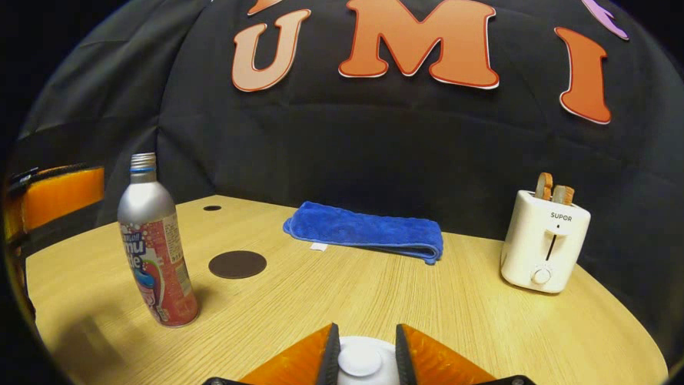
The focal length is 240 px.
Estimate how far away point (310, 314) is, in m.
0.272
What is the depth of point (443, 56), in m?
0.398
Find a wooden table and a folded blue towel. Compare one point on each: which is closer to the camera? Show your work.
Wooden table: at (346, 300), depth ≈ 30.8 cm
Folded blue towel: at (366, 229), depth ≈ 52.5 cm
Comparison: 30.8 < 52.5
Answer: wooden table
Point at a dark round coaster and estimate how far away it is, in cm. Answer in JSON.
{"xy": [237, 264], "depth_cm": 36.8}
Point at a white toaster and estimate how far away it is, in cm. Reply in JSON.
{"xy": [545, 239], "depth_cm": 29.5}
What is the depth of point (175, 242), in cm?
18.7
